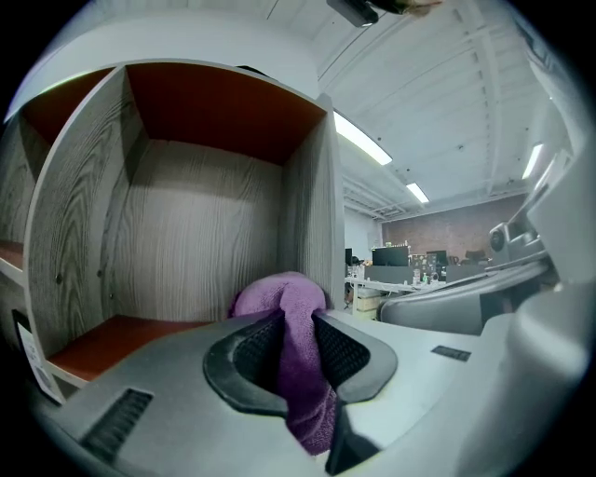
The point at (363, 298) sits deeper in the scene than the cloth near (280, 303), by 214.9 cm.
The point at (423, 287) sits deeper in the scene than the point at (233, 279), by 116.6 cm.
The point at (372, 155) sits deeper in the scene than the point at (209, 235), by 139.9 cm.
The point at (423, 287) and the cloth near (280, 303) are 211.4 cm apart.
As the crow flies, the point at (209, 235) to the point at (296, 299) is 15.7 cm.
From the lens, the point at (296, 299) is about 9.4 cm away.
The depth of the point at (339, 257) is 11.1 cm.
